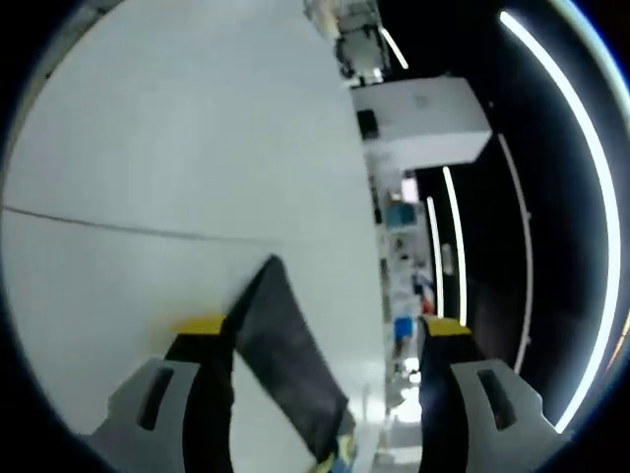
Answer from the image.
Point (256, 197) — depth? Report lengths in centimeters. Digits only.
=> 16.8
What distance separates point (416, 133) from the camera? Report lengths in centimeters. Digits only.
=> 228.1
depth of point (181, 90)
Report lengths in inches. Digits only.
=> 3.5
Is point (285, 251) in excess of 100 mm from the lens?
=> yes
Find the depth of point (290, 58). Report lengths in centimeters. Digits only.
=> 26.9
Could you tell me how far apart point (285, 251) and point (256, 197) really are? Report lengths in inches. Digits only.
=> 2.5
